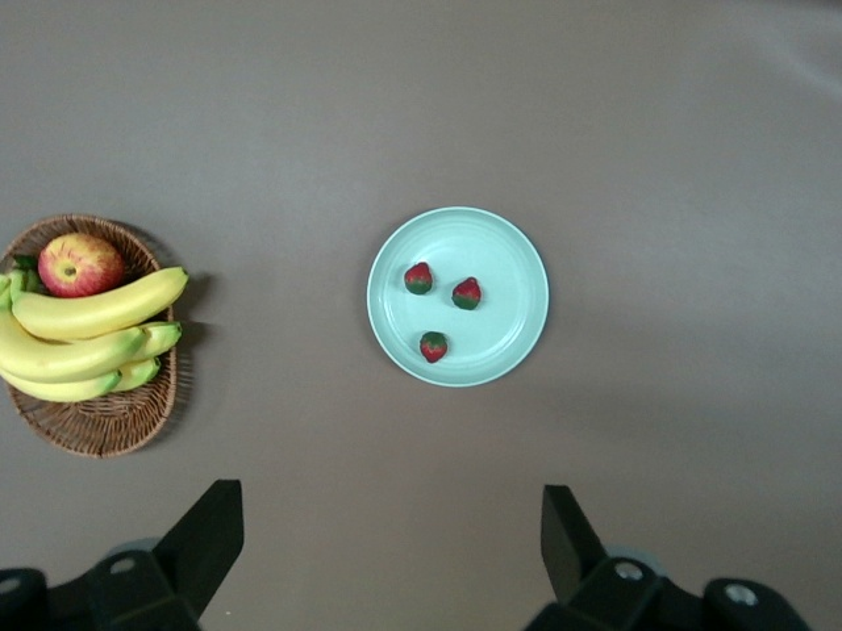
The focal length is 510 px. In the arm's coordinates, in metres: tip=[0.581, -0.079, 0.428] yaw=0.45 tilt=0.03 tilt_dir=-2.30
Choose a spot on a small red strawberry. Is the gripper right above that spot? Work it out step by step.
Small red strawberry: pixel (434, 342)
Spot straight below the gripper: (426, 341)
Gap right in the image ≈ 0.009 m
Gap up in the image ≈ -0.001 m
Image right, in the arm's axes = (cos(yaw), sin(yaw)) = (cos(0.45), sin(0.45)) = (0.900, 0.435)
Image up, in the arm's axes = (-sin(yaw), cos(yaw)) = (-0.435, 0.900)
Move = gap right · image right + gap up · image up = 0.009 · (0.900, 0.435) + (-0.001) · (-0.435, 0.900) = (0.009, 0.003) m
Goal = tip + move = (0.581, -0.079) + (0.009, 0.003) = (0.590, -0.076) m
Distance to move = √(0.009² + 0.003²) = 0.009 m
Lined up (within 0.02 m)? 0.009 < 0.02, so yes
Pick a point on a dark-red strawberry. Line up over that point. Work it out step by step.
Dark-red strawberry: pixel (416, 276)
Spot straight below the gripper: (426, 341)
Gap right in the image ≈ -0.009 m
Gap up in the image ≈ 0.071 m
Image right, in the arm's axes = (cos(yaw), sin(yaw)) = (cos(0.45), sin(0.45)) = (0.900, 0.435)
Image up, in the arm's axes = (-sin(yaw), cos(yaw)) = (-0.435, 0.900)
Move = gap right · image right + gap up · image up = -0.009 · (0.900, 0.435) + 0.071 · (-0.435, 0.900) = (-0.039, 0.060) m
Goal = tip + move = (0.581, -0.079) + (-0.039, 0.060) = (0.542, -0.019) m
Distance to move = √((-0.039)² + 0.060²) = 0.072 m
Already lined up (within 0.02 m)? 0.072 ≥ 0.02, so no
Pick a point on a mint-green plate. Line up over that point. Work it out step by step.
Mint-green plate: pixel (463, 242)
Spot straight below the gripper: (426, 341)
Gap right in the image ≈ 0.043 m
Gap up in the image ≈ 0.108 m
Image right, in the arm's axes = (cos(yaw), sin(yaw)) = (cos(0.45), sin(0.45)) = (0.900, 0.435)
Image up, in the arm's axes = (-sin(yaw), cos(yaw)) = (-0.435, 0.900)
Move = gap right · image right + gap up · image up = 0.043 · (0.900, 0.435) + 0.108 · (-0.435, 0.900) = (-0.008, 0.116) m
Goal = tip + move = (0.581, -0.079) + (-0.008, 0.116) = (0.573, 0.037) m
Distance to move = √((-0.008)² + 0.116²) = 0.116 m
Already lined up (within 0.02 m)? 0.116 ≥ 0.02, so no
